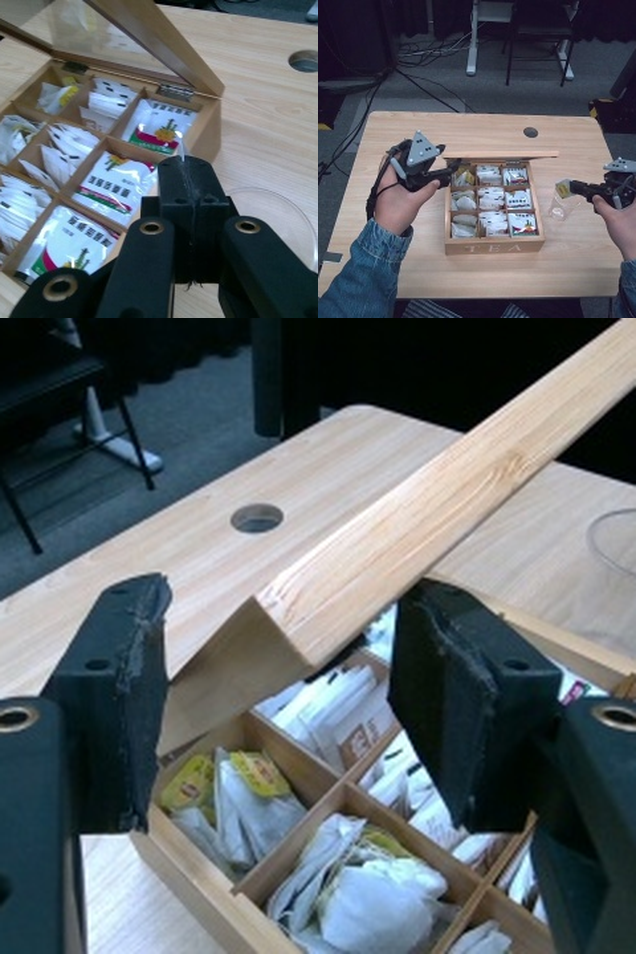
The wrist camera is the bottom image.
(1) depth from camera for the spot at (422, 910)
Answer in a sentence.
Solution: From the viewpoint of this photo, the spot at (422, 910) is 23 cm away.
(2) Which of the two, the spot at (409, 748) or the spot at (19, 473), is further from the camera? Answer in a sentence.
Solution: Between the spot at (409, 748) and the spot at (19, 473), the object deeper in the scene is the spot at (19, 473).
(3) Order the spot at (199, 465) and the spot at (298, 377) by distance to the camera: which is closest? Answer in a sentence.
Solution: Looking at the spot at (199, 465) and the spot at (298, 377), the camera sits closer to the spot at (298, 377).
